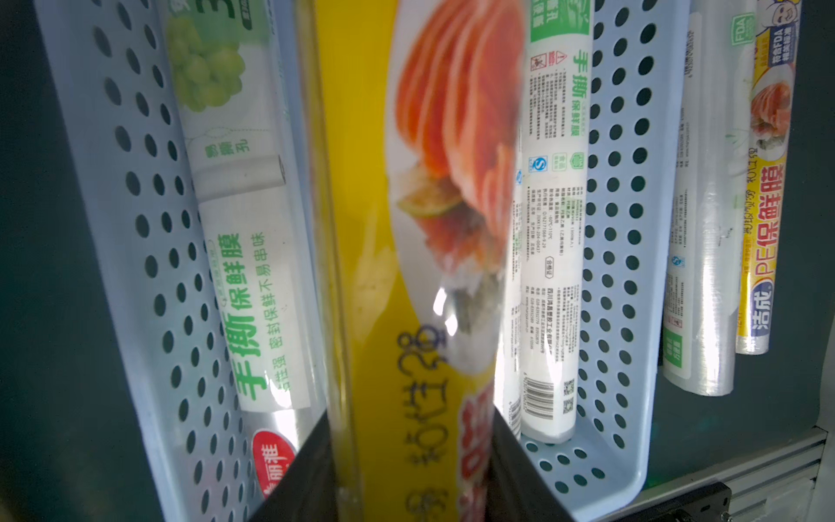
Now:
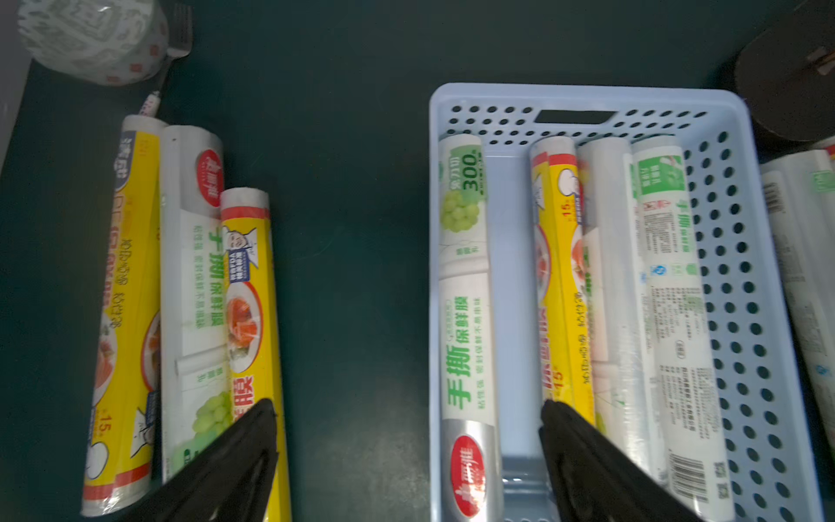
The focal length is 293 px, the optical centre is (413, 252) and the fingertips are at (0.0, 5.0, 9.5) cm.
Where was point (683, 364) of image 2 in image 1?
[549, 284]
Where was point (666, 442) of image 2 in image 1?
[522, 370]
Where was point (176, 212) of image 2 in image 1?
out of view
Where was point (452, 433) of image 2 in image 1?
[248, 429]
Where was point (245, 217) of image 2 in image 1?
out of view
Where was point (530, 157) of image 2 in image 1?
out of view
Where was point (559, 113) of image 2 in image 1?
out of view
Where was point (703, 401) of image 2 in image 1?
[564, 323]
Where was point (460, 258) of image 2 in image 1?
[215, 164]
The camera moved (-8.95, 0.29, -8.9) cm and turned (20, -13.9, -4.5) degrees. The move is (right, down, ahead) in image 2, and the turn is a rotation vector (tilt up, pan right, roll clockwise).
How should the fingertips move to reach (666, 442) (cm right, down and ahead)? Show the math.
In image 1: (522, 370)
Lens distortion: small
Without the rotation = (522, 370) rotated by (-20, 13.9, 4.5) degrees = (641, 567)
Parallax in y = 567 - 442 = 125 px
Pixels from centre = 567 - 252 = 315 px
Depth = (focal length * move down - pixels from centre * move ahead) / parallax = (293 * 0.29 - 315 * (-8.9)) / 125 = (84.97 - (-2803.5)) / 125 = 2888.47 / 125 = 23.1 cm
Right of the camera ~ 20.1 cm
Down from the camera ~ 14.1 cm
From the fingertips = (right, down, depth) - fingertips = (20.1, 14.1, 23.1) - (0.0, 5.0, 9.5) = (20.1, 9.1, 13.6) cm
Between the fingers? no
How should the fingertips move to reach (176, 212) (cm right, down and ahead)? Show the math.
In image 1: out of view, so can't triangulate
Estimated depth ~ 24.7 cm
Right of the camera ~ -20.1 cm
Down from the camera ~ -3.1 cm
From the fingertips = (right, down, depth) - fingertips = (-20.1, -3.1, 24.7) - (0.0, 5.0, 9.5) = (-20.1, -8.1, 15.2) cm
Between the fingers? no
